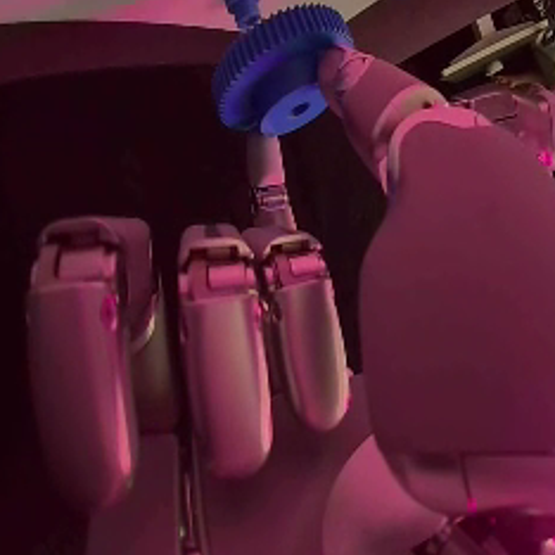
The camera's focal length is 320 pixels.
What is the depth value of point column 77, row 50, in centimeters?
16.6 cm
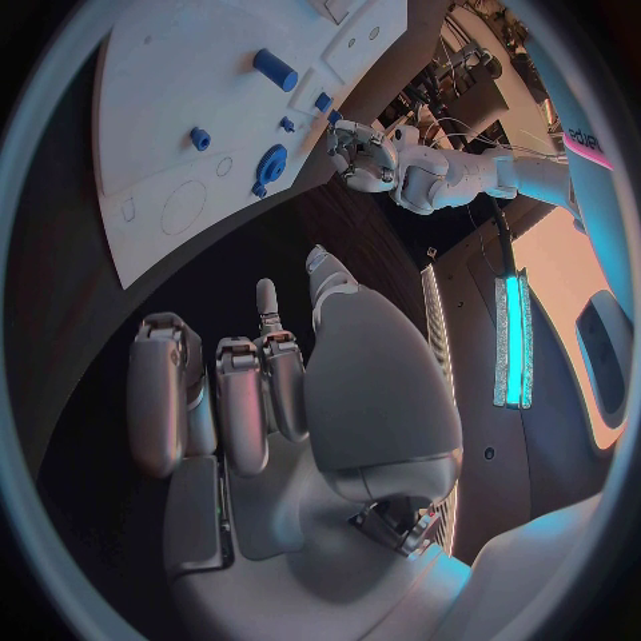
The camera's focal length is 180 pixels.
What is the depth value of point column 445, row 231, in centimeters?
218.3 cm
